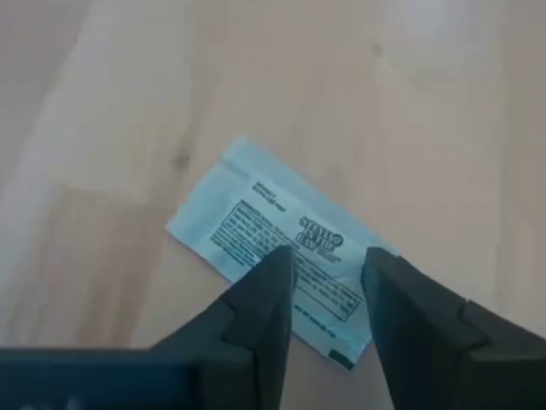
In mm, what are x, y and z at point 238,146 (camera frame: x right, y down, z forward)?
(-9, -15, 104)

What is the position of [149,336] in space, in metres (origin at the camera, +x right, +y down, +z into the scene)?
(-0.028, 0.029, 0.092)

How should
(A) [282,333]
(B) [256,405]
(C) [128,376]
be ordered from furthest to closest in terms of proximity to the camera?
(A) [282,333], (B) [256,405], (C) [128,376]

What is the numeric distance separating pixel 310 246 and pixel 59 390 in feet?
0.235

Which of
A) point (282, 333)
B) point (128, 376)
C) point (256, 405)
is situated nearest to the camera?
point (128, 376)

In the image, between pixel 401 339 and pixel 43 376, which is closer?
pixel 43 376

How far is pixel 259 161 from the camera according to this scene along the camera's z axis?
0.103 metres

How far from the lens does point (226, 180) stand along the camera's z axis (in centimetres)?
10.3

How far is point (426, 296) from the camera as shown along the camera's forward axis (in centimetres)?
7.5

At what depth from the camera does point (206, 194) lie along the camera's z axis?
10.2cm

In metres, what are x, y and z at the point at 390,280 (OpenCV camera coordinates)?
(0.025, 0.016, 0.085)

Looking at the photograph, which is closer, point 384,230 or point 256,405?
point 256,405

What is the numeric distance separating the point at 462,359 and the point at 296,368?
46mm

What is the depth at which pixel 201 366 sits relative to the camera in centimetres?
3.5

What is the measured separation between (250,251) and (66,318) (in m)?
0.042

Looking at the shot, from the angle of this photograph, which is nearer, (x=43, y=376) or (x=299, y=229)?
(x=43, y=376)

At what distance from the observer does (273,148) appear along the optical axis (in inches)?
4.07

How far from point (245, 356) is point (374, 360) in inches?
2.11

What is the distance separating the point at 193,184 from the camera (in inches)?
4.00

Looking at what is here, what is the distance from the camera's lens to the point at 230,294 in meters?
0.077

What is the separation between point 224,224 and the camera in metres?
0.101

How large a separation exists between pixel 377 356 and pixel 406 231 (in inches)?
1.25
